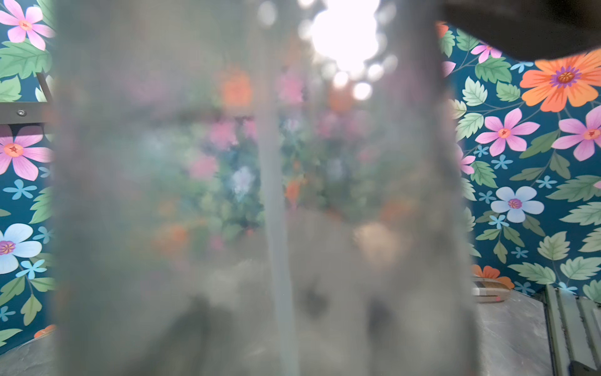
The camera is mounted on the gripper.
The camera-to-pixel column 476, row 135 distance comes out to 20.5 inches.
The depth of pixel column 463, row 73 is 20.2 inches.
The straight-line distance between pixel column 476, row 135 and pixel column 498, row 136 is 1.6 inches.
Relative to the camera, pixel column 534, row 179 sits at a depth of 18.6 inches.
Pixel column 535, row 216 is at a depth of 19.1 inches.
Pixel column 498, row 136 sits 19.5 inches from the camera.
